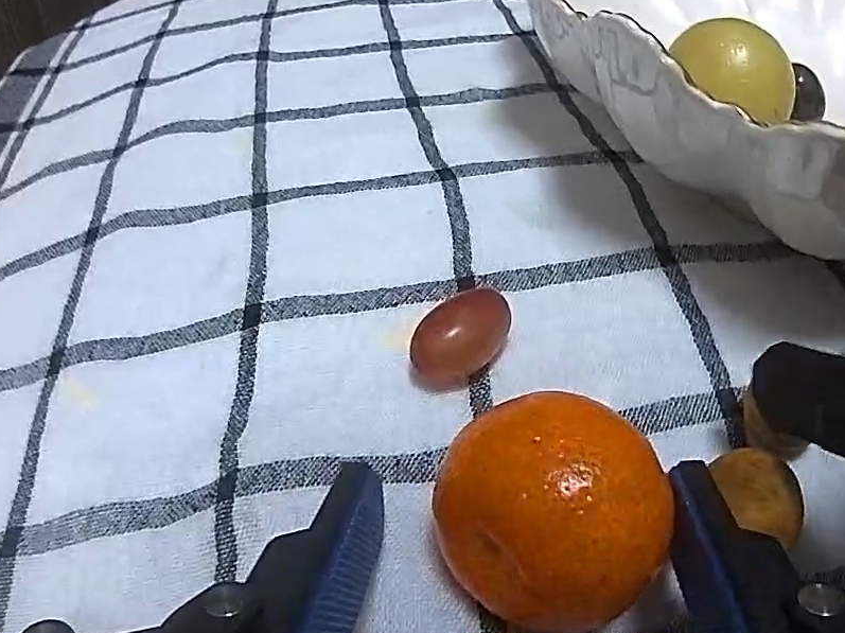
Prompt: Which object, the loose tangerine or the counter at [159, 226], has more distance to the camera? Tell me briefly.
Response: I think the counter.

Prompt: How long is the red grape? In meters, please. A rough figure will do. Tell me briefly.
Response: Around 0.03 m, longest side.

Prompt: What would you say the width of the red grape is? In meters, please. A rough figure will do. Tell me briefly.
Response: That'd be about 0.02 m.

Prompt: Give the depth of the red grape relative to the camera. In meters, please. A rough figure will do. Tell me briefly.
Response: The camera is 0.15 m from the red grape.

